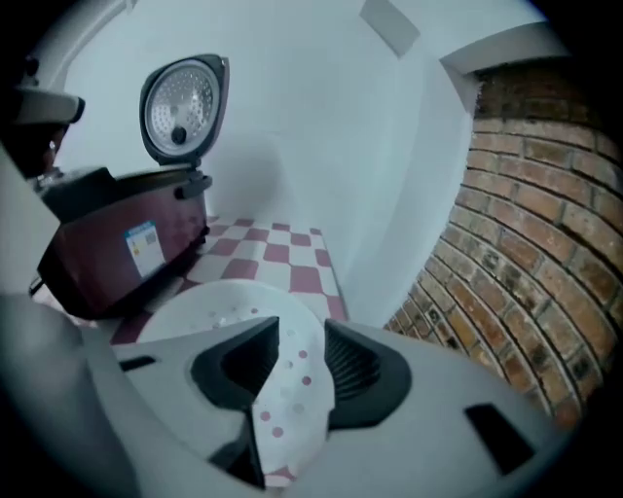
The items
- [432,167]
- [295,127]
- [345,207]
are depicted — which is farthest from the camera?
[345,207]

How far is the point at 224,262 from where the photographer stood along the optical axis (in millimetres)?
318

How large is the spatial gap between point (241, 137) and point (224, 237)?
331 mm

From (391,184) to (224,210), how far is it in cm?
57.7

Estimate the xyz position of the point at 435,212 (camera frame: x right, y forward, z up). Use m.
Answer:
(0.385, 0.348, 0.106)

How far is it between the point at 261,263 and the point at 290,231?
0.633 ft

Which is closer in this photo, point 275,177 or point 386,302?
point 275,177

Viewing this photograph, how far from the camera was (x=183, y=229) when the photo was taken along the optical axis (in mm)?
224

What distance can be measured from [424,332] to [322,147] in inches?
26.85

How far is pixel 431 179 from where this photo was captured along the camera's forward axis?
12.14 inches

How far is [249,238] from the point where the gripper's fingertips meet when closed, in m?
0.359

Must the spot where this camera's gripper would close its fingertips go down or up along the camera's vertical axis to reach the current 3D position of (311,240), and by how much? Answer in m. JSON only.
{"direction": "up", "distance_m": 0.077}

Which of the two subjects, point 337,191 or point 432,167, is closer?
point 432,167

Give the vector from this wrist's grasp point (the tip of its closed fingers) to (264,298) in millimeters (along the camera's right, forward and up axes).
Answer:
(-57, 109, -24)

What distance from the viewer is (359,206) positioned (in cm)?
50.6

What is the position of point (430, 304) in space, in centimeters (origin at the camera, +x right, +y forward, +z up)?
(39.8, 37.0, -18.1)

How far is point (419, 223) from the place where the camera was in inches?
14.57

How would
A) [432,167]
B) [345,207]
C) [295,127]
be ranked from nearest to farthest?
[432,167]
[295,127]
[345,207]

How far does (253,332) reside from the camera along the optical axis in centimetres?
7.8

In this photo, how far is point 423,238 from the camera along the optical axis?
15.38 inches

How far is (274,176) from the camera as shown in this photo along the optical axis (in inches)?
18.07

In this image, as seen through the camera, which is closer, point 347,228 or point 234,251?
point 234,251

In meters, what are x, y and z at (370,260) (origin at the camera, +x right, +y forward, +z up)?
(0.211, 0.458, -0.039)

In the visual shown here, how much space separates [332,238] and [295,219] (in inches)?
6.37

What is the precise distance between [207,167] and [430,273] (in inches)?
33.22

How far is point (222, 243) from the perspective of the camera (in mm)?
380

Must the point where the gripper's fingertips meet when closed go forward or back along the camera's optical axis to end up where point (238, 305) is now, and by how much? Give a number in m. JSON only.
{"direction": "forward", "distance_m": 0.099}
